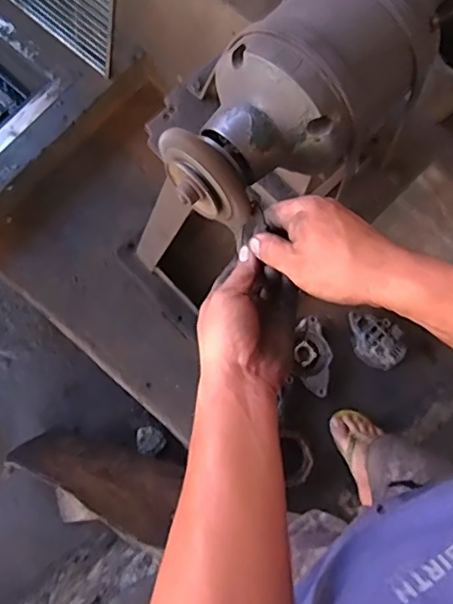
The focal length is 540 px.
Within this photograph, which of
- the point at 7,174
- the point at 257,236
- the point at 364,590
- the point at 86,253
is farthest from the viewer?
the point at 86,253

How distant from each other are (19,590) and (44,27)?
75.40 inches

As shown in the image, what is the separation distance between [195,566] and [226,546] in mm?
25

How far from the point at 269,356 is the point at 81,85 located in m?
1.12

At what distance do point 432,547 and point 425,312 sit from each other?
15.4 cm

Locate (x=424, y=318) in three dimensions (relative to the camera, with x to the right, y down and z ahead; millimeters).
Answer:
(148, 9, 437)

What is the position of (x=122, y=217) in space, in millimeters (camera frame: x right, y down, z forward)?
(-289, -234, 1457)

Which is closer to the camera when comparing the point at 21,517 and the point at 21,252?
the point at 21,252

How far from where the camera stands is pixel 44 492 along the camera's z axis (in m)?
2.10

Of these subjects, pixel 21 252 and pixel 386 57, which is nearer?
pixel 386 57

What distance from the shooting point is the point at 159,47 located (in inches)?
53.01

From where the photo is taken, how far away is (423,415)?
1444 millimetres

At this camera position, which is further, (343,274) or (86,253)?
(86,253)

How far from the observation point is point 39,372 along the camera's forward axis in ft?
7.46

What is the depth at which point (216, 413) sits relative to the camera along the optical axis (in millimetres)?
449

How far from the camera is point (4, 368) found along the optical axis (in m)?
2.18

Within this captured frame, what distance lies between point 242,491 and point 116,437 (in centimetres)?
195.7

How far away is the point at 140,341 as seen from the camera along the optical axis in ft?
4.65

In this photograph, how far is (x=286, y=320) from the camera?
52.3 centimetres

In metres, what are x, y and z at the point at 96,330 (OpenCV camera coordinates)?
(-0.340, 0.071, 1.407)

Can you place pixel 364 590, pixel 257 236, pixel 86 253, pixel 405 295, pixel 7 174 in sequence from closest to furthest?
pixel 364 590, pixel 405 295, pixel 257 236, pixel 7 174, pixel 86 253

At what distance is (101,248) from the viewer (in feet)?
4.80

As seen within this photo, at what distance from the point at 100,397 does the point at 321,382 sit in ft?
3.87
